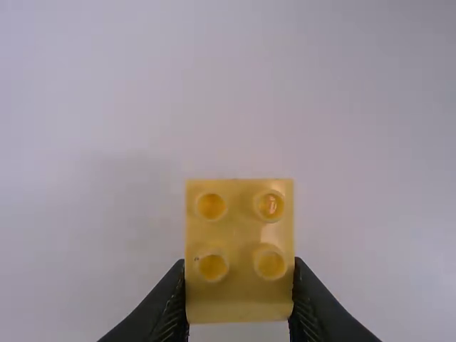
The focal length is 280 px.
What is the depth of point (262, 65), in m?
0.158
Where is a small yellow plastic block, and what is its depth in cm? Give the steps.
Location: (239, 253)
Endpoints: (238, 180), (240, 321)
Size in pixels = √((240 - 238)² + (321 - 180)²) = 141 px
Actual size ≈ 4.1 cm
Distance from the camera = focal length · actual size / size in pixels = 280 · 4.1 / 141 = 8.1 cm
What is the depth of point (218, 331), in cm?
14.2
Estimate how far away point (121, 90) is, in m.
0.156
